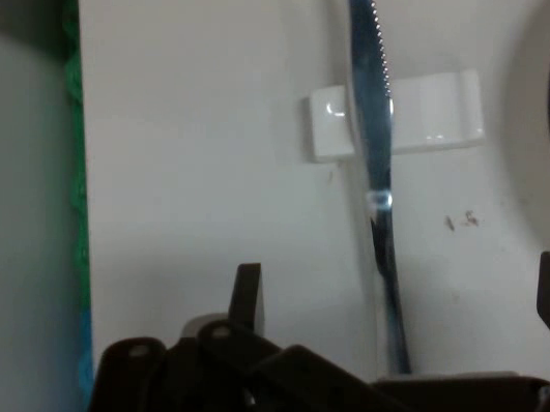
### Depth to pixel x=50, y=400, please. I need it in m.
I'd say 0.463 meters.

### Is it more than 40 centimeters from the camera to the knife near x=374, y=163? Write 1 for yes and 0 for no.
0

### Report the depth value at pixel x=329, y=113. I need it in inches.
10.8 inches.

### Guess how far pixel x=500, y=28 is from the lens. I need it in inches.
That's 10.9 inches.

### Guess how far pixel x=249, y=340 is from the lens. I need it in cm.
Close to 13.0 centimeters.

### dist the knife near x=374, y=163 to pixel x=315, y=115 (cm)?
About 3.4 centimeters apart.

